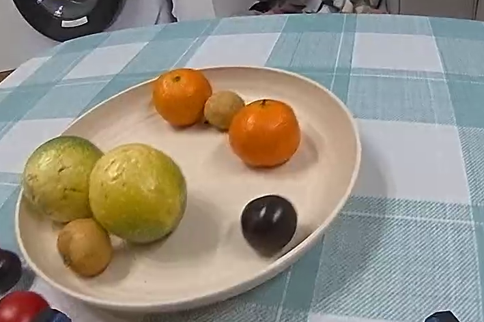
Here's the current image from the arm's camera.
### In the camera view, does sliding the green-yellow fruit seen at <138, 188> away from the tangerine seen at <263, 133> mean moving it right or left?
Left

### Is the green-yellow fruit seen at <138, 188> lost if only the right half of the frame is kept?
Yes

